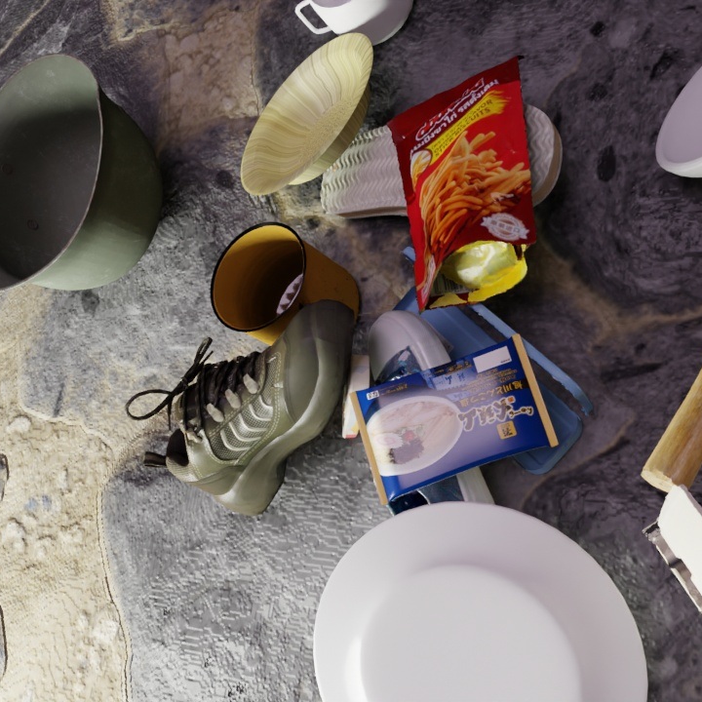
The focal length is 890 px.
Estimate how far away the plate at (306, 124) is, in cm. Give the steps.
Opposite edges: (369, 40), (253, 195)
Physical size parallel to the image plane ≈ 18.8 cm
Apparent size = √((369 - 253)² + (195 - 40)²) = 194 px
Distance = focal length × physical size / apparent size = 890 × 18.8 / 194 = 86.2 cm
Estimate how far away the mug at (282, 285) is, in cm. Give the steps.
Opposite edges: (209, 286), (358, 286)
Physical size parallel to the image plane ≈ 13.3 cm
Apparent size = 358 - 209 = 149 px
Distance = focal length × physical size / apparent size = 890 × 13.3 / 149 = 79.4 cm
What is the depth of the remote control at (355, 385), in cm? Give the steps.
Opposite edges: (363, 354), (348, 439)
Physical size parallel to the image plane ≈ 7.1 cm
Apparent size = √((363 - 348)² + (439 - 354)²) = 86 px
Distance = focal length × physical size / apparent size = 890 × 7.1 / 86 = 73.5 cm
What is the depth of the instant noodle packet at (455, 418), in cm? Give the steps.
Opposite edges: (365, 448), (539, 388)
Physical size parallel to the image plane ≈ 13.4 cm
Apparent size = √((539 - 365)² + (448 - 388)²) = 184 px
Distance = focal length × physical size / apparent size = 890 × 13.4 / 184 = 64.8 cm
